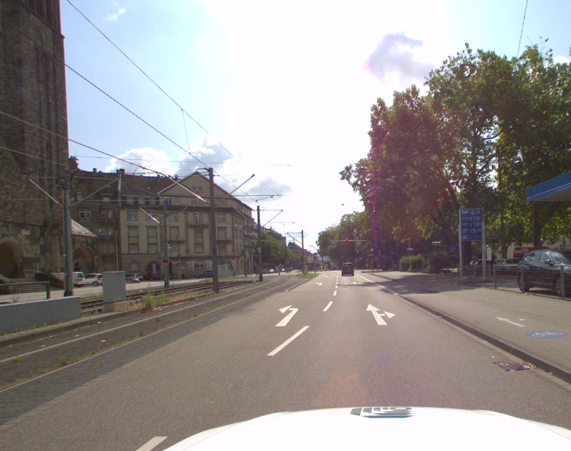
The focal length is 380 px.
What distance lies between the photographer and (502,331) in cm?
654

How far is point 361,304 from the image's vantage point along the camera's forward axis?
535 inches

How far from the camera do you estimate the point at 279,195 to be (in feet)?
80.0

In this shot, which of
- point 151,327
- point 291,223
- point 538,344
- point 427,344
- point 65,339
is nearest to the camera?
point 538,344

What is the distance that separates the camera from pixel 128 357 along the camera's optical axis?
6926 mm

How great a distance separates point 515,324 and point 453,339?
5.21ft

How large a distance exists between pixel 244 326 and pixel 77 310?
17.7ft

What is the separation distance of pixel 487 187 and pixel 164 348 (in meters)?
40.6

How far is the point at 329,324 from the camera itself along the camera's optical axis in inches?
366

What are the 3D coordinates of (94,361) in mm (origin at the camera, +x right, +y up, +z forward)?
(-3011, -2240, 6928)

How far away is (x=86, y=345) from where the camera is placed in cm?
852

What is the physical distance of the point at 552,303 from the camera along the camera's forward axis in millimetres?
9079

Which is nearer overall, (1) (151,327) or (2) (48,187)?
(1) (151,327)

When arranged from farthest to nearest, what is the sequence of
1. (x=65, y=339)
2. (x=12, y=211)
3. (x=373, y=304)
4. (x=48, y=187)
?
(x=48, y=187) → (x=12, y=211) → (x=373, y=304) → (x=65, y=339)

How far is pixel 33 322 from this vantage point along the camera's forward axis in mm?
10653

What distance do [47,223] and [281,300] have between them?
46.5 metres

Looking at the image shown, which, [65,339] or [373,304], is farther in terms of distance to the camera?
[373,304]

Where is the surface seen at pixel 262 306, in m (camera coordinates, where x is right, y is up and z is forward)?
(-0.72, -2.94, 14.01)

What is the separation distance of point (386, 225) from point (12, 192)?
177 feet

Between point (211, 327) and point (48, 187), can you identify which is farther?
point (48, 187)

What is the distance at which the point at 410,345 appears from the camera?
21.1 feet

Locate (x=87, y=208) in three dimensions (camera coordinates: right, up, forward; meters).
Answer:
(-38.06, 2.72, 88.60)

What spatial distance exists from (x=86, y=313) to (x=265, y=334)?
7537mm
